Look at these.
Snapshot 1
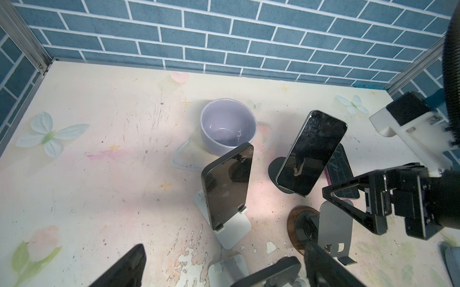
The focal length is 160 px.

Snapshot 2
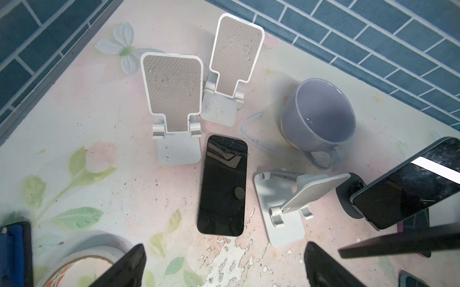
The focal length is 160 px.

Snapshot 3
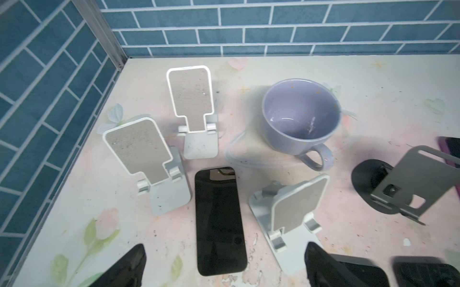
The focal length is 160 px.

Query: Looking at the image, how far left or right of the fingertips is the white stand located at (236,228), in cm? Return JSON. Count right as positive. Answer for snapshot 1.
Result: {"right_cm": 2.7}
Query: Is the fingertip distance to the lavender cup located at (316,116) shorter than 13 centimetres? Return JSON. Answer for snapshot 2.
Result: {"value": false}
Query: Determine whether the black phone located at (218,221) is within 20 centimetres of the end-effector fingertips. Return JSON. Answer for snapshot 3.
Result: {"value": true}
